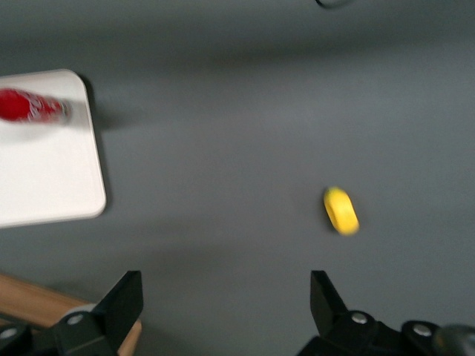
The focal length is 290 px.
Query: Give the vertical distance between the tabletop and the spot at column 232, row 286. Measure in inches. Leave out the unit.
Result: 0
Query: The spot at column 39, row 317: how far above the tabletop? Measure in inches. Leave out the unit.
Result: 3
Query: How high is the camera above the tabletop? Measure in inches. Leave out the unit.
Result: 21
